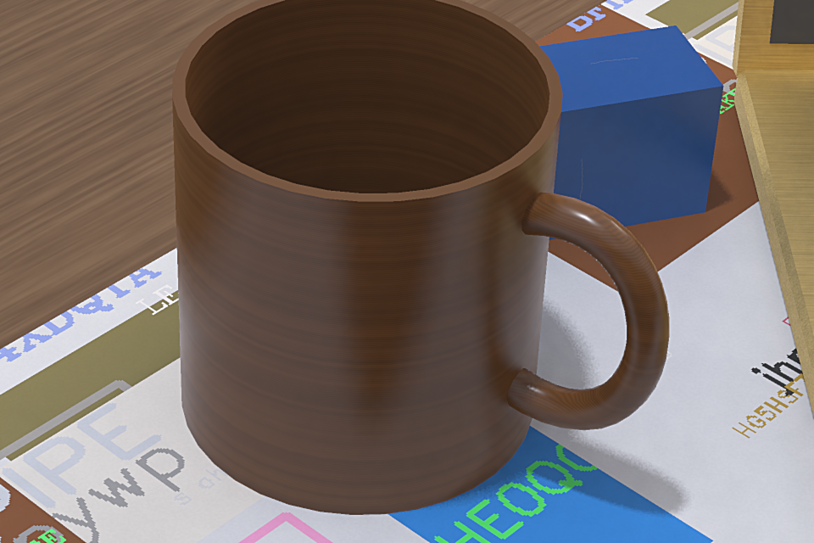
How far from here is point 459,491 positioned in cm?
56.3

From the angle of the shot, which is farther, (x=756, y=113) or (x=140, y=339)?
(x=756, y=113)

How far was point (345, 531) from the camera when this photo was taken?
55.3cm

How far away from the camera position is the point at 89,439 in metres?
0.57

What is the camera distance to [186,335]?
56.0cm

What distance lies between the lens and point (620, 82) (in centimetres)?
63.3

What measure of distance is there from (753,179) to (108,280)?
1.23 metres

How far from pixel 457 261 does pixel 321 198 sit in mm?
36

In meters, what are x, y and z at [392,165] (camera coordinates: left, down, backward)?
(0.004, -0.027, -0.600)

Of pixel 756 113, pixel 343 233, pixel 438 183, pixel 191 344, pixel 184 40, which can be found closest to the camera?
pixel 343 233

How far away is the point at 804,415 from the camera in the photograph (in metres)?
0.59

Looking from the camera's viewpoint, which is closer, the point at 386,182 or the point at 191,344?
the point at 191,344

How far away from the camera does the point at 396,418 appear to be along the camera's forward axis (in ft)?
1.77

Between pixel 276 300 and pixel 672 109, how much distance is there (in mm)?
159

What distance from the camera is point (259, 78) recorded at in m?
0.57

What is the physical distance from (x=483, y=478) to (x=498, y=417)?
18 millimetres

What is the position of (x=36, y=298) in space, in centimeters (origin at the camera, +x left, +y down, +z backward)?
(29.5, 2.1, -183.0)
